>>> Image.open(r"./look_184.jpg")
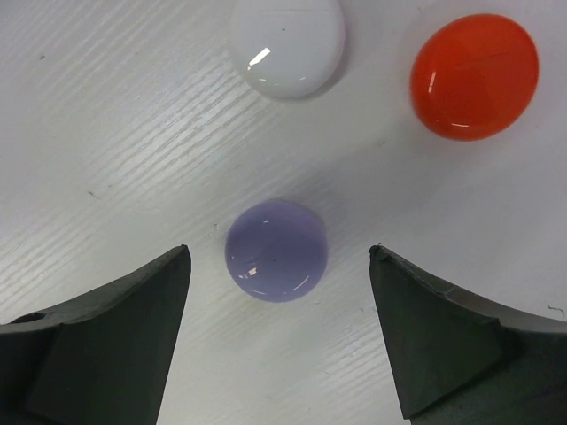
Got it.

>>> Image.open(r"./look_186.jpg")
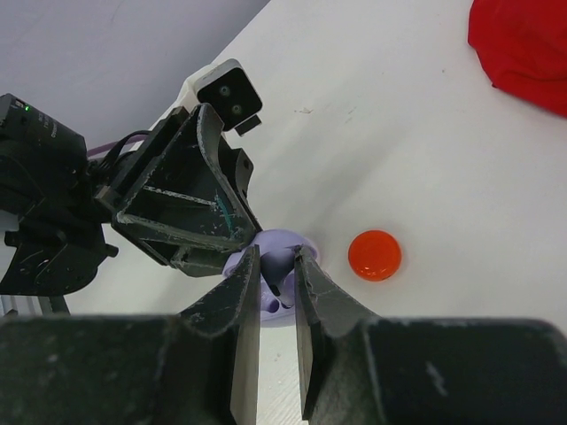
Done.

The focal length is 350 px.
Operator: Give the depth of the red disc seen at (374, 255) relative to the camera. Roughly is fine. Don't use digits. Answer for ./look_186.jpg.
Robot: Thirty-two centimetres.
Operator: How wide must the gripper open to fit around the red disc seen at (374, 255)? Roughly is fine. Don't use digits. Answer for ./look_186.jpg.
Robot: Five centimetres.
